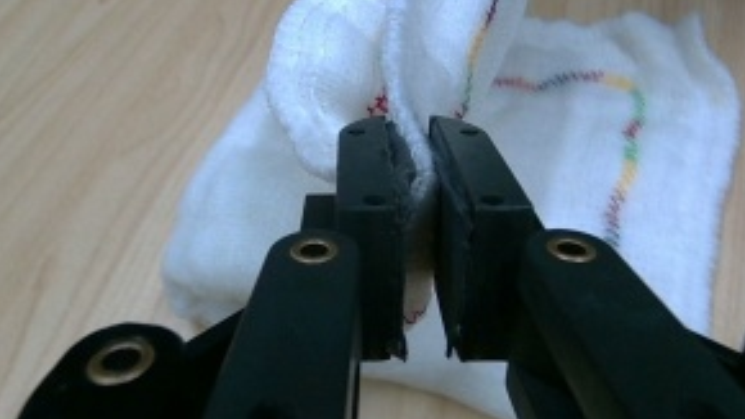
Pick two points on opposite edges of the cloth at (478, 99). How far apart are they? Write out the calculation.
Real size ≈ 16.9 cm
Endpoints: (249, 97), (735, 102)
Apparent size = √((735 - 249)² + (102 - 97)²) = 486 px
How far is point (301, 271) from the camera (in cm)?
7.1
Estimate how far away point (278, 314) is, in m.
0.064
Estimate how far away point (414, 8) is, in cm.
11.1
